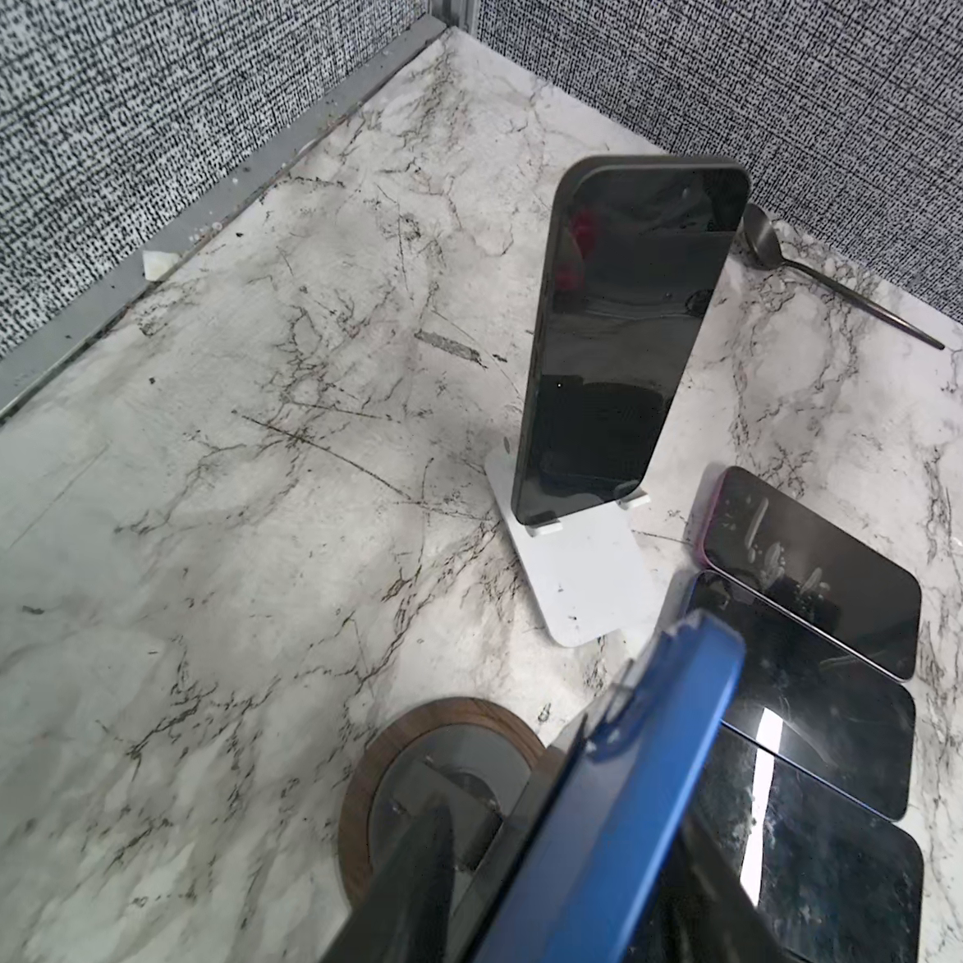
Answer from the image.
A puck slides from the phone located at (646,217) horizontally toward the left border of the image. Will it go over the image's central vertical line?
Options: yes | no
yes
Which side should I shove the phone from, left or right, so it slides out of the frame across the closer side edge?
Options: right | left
left
